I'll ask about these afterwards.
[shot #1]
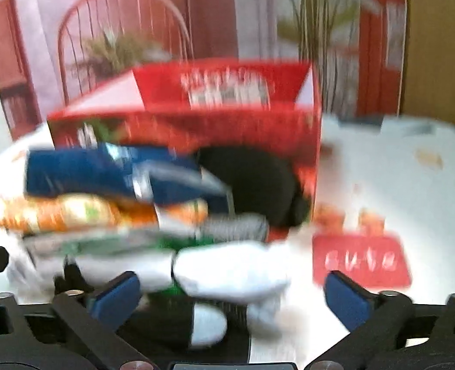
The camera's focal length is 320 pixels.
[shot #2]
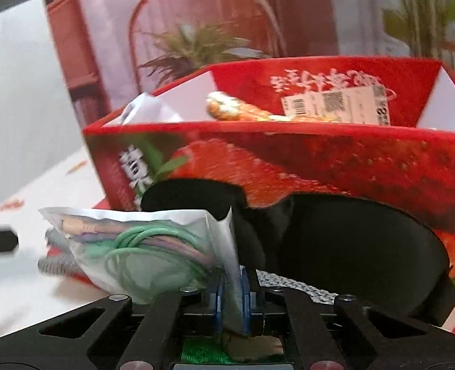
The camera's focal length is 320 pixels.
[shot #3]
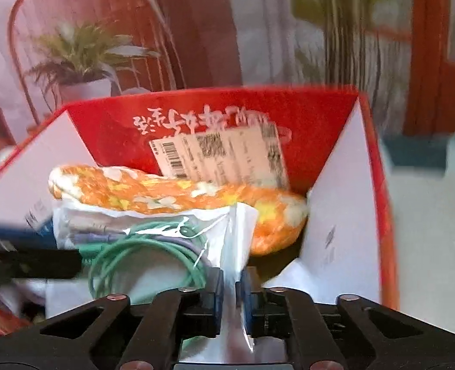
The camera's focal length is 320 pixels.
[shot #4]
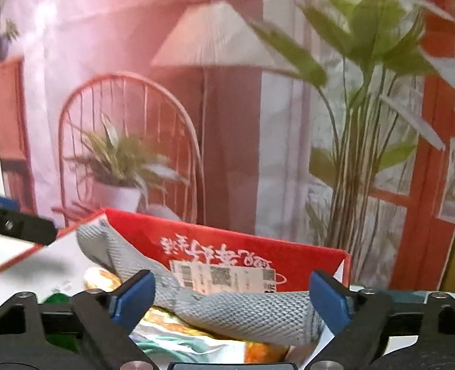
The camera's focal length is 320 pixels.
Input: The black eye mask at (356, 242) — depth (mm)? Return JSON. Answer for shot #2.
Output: {"estimate_mm": 178}
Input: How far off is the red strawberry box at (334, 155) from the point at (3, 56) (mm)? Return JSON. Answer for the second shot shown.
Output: {"estimate_mm": 1303}
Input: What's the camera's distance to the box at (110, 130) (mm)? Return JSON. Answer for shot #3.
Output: {"estimate_mm": 334}
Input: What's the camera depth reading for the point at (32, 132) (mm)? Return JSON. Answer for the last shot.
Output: {"estimate_mm": 804}
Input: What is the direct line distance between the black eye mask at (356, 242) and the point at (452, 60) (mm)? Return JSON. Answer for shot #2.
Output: {"estimate_mm": 537}
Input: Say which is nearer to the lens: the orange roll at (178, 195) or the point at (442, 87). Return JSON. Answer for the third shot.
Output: {"estimate": "orange roll at (178, 195)"}
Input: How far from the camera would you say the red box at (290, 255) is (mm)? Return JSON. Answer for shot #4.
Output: {"estimate_mm": 332}
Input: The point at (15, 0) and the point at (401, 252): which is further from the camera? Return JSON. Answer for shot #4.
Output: {"estimate": "point at (15, 0)"}
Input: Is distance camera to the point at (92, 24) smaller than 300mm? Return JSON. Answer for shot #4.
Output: {"estimate": false}
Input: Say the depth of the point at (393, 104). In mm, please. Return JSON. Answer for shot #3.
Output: {"estimate_mm": 500}
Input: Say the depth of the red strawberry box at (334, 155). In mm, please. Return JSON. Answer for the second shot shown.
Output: {"estimate_mm": 167}
